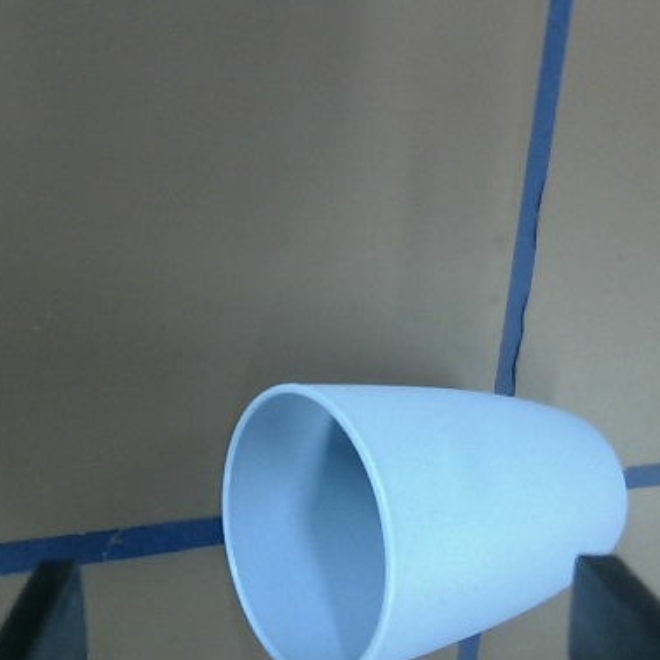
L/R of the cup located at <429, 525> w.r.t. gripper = right
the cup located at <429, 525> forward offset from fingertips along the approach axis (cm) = 3.0
